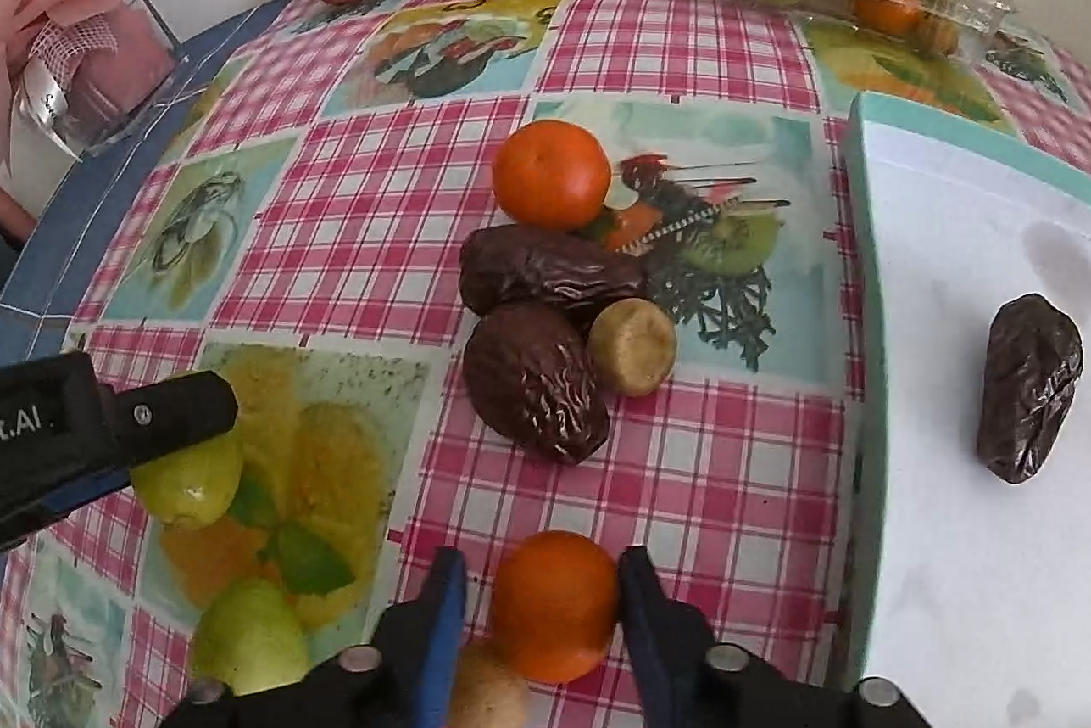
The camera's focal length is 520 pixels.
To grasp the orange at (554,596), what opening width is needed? roughly 2.8 centimeters
